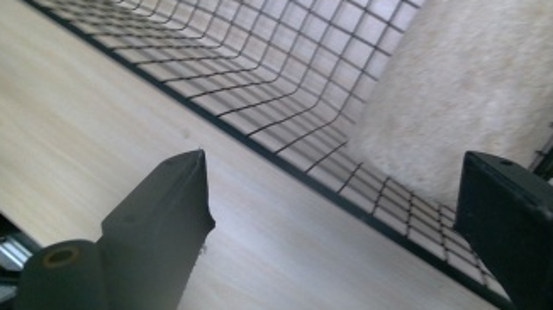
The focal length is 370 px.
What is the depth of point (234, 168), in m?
0.223
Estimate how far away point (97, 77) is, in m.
0.252
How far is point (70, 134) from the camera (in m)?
0.269
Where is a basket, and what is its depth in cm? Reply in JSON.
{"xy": [258, 29], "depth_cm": 20.6}
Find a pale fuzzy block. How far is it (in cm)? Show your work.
Pixel: (485, 63)
Opposite edges: (402, 39), (550, 120)
Apparent size = √((550 - 402)² + (120 - 39)²) = 169 px
Actual size ≈ 5.5 cm
Depth = focal length × actual size / apparent size = 370 × 5.5 / 169 = 12.0 cm
